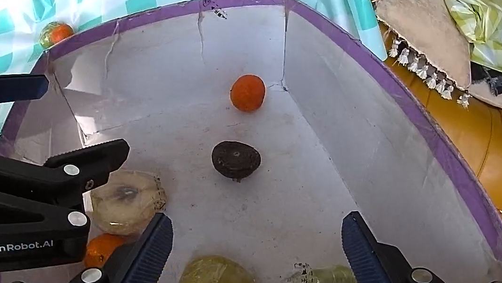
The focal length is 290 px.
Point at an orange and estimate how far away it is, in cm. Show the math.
Pixel: (246, 93)
Edge pixels: (247, 75), (247, 111)
Size in the image = 111 - 75 = 36 px
Actual size ~ 3.7 cm
Distance from the camera = focal length * actual size / size in the image = 290 * 3.7 / 36 = 29.8 cm
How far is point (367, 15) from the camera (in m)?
0.339
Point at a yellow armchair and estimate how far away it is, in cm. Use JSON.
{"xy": [490, 134], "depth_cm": 60.4}
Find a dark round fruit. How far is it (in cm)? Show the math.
Pixel: (236, 160)
Edge pixels: (212, 154), (258, 166)
Size in the image = sqrt((258 - 212)**2 + (166 - 154)**2) = 48 px
Actual size ~ 4.1 cm
Distance from the camera = focal length * actual size / size in the image = 290 * 4.1 / 48 = 24.8 cm
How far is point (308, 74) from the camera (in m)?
0.270
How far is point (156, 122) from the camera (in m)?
0.297
